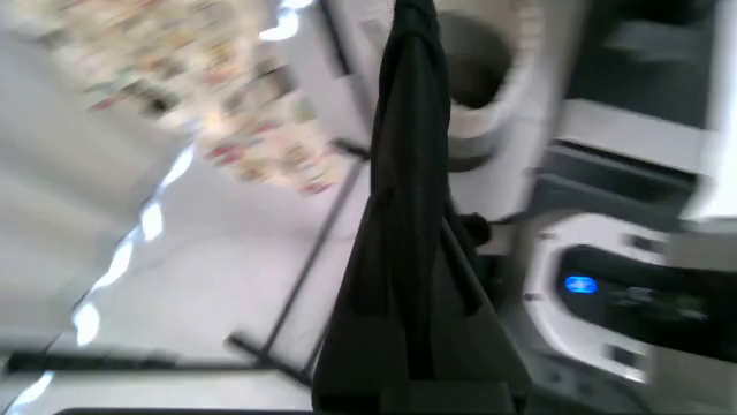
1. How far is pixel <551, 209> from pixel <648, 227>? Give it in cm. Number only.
9.2
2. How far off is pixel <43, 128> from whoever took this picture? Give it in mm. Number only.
1017
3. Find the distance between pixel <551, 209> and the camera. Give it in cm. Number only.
38.5
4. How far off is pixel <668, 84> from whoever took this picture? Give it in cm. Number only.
39.0
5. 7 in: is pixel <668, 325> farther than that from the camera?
Yep
